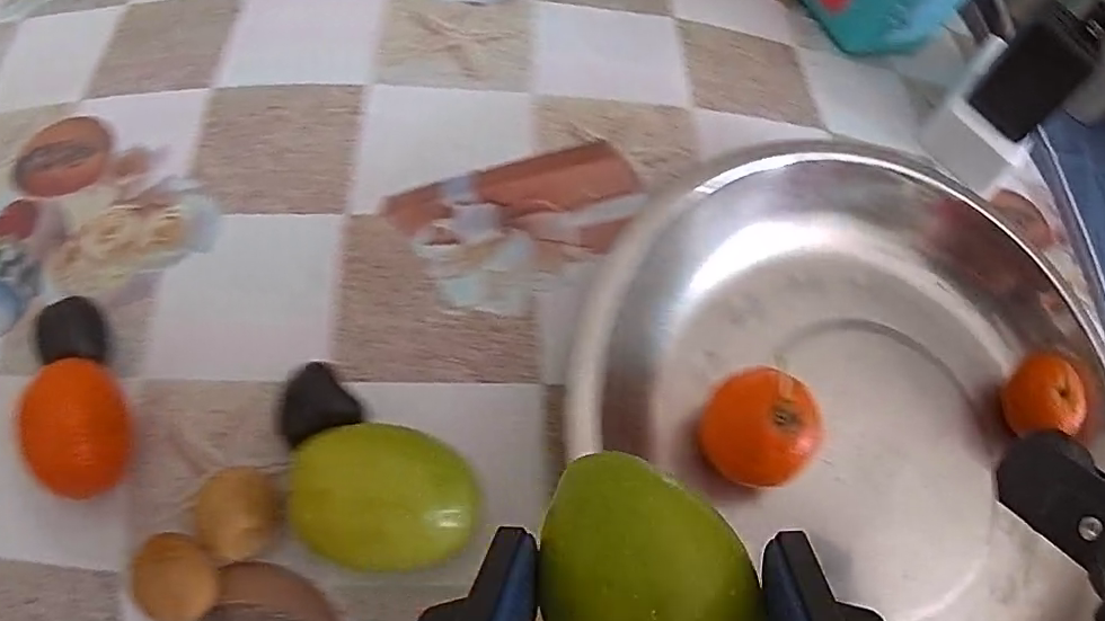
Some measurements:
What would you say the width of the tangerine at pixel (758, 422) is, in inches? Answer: I'd estimate 1.4 in.
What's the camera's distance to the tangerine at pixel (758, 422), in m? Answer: That's 0.197 m.
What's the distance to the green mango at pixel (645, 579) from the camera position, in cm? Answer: It's roughly 10.4 cm from the lens.
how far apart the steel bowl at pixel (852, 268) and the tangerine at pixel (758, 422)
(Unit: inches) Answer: That's roughly 4.0 in.
